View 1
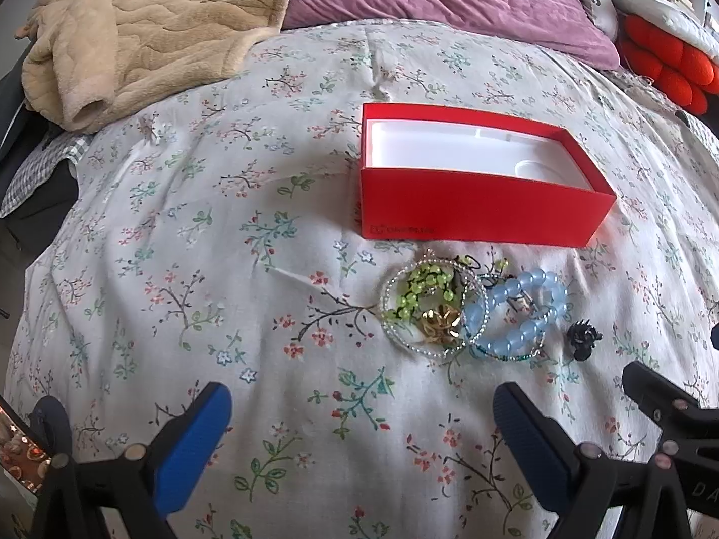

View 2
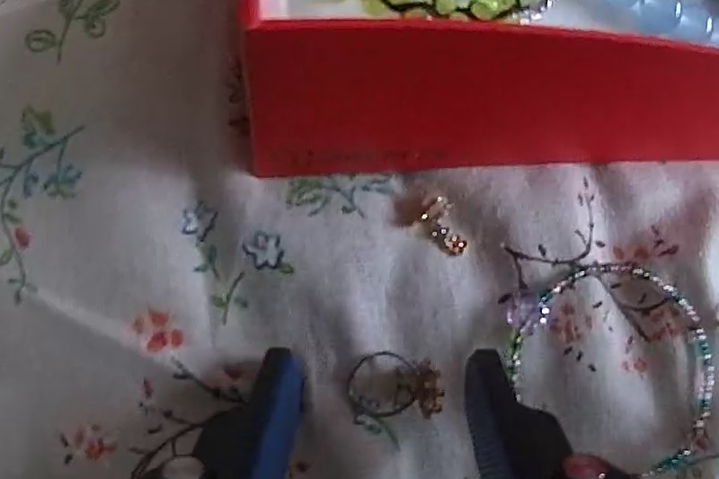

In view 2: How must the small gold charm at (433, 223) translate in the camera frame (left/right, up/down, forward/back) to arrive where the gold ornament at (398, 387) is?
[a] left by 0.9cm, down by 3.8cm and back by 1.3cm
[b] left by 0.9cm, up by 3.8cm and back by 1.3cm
a
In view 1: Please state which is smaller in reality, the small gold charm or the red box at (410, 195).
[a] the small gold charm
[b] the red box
a
